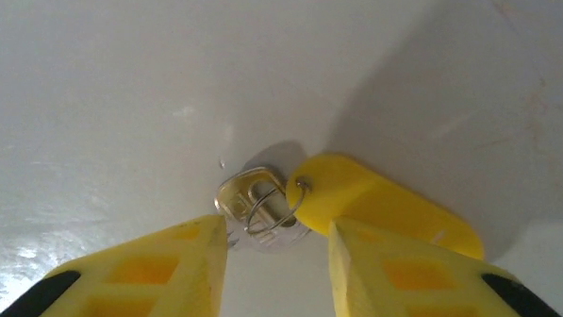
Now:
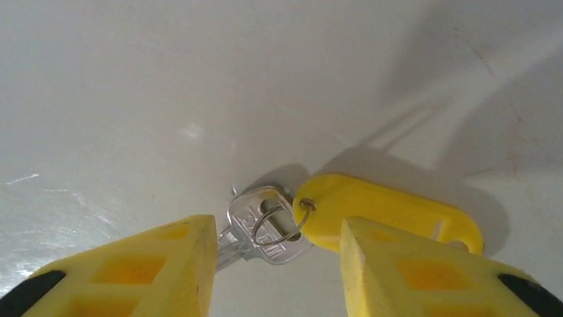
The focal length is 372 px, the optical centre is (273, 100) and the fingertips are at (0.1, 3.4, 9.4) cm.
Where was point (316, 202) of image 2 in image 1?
[312, 182]
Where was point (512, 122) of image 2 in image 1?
[534, 86]
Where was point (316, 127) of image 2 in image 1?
[313, 99]
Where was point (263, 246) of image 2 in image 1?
[256, 234]
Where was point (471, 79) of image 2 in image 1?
[489, 36]
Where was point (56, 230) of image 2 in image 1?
[34, 206]
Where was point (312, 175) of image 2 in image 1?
[309, 156]
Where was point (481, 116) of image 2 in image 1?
[498, 79]
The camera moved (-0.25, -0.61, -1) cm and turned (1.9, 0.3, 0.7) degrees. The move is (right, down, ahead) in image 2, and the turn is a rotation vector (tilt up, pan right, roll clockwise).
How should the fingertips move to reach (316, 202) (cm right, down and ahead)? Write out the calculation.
In image 1: (312, 182)
Lens distortion: small
Without the rotation = (312, 182) rotated by (-1.9, -0.3, -0.7) degrees = (311, 195)
Shift in y = 195 − 202 = -7 px, too small to triangulate
Depth ≈ 10.0 cm
Right of the camera = (x − centre x) × depth / focal length = (316 − 273) × 10.0 / 372 = 1.2 cm
Down from the camera = (y − centre y) × depth / focal length = (202 − 100) × 10.0 / 372 = 2.7 cm
Offset = (right, down, depth) − fingertips = (1.2, 2.7, 10.0) − (0.1, 3.4, 9.4) = (1.1, -0.7, 0.6) cm
Would the fingertips close on that exact spot? maybe
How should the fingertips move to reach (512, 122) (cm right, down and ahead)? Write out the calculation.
In image 1: (534, 86)
Lens distortion: small
Without the rotation = (534, 86) rotated by (-1.9, -0.3, -0.7) degrees = (531, 95)
Shift in y = 95 − 122 = -27 px
Pixels from centre = 95 − 100 = -5 px
Depth = (focal length × move down − pixels from centre × move ahead) / shift = (372 × (-0.61) − (-5) × (-1)) / (-27) = (-226.92 − 5) / (-27) = -231.92 / (-27) = 8.6 cm
Right of the camera = (x − centre x) × depth / focal length = (512 − 273) × 8.6 / 372 = 5.5 cm
Down from the camera = (y − centre y) × depth / focal length = (122 − 100) × 8.6 / 372 = 0.5 cm
Offset = (right, down, depth) − fingertips = (5.5, 0.5, 8.6) − (0.1, 3.4, 9.4) = (5.4, -2.9, -0.8) cm
Would the fingertips close on that exact spot? no
